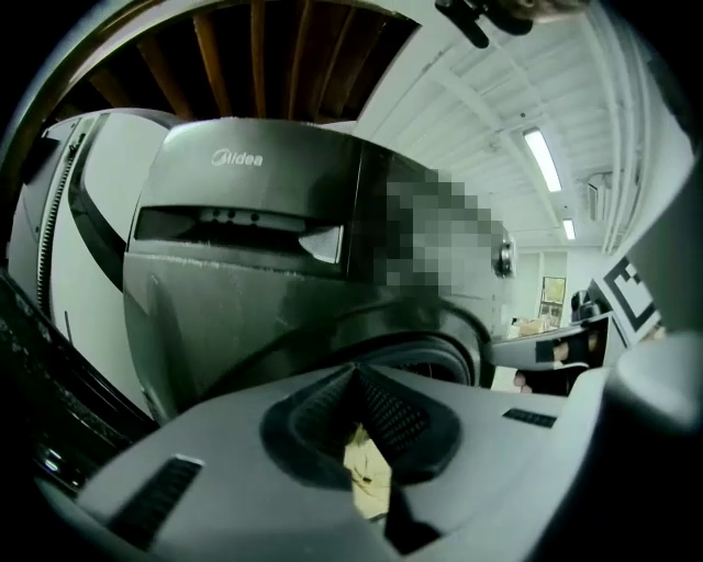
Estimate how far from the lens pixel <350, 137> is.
Around 11.9 cm.
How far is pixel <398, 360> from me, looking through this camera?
15.2 cm, roughly.
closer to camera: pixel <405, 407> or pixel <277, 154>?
Pixel <405, 407> sits closer.
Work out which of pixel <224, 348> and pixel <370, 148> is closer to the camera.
The nearer one is pixel <224, 348>.
